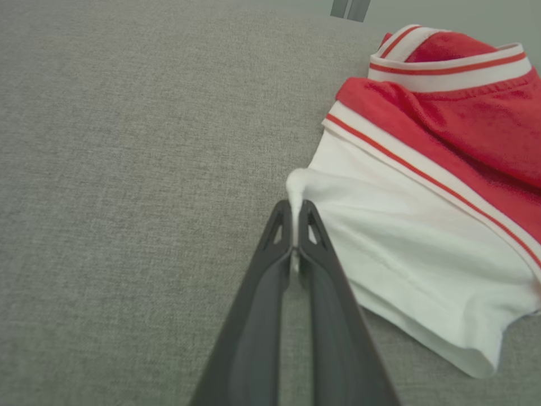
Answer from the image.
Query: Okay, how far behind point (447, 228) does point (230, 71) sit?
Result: 0.071m
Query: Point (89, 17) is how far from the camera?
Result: 0.235m
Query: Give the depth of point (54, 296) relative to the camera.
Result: 0.113m
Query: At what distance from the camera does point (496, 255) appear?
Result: 0.125m
